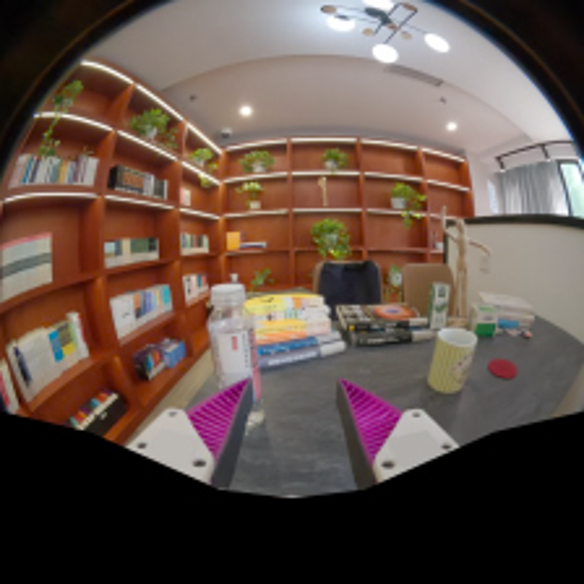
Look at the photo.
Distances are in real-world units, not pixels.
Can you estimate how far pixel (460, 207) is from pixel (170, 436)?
Roughly 11.0 ft.
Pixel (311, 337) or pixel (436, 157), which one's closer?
Pixel (311, 337).
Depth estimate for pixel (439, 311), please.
Roughly 1.8 ft.
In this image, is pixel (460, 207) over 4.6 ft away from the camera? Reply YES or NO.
YES.
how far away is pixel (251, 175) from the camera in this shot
Roughly 7.7 ft.
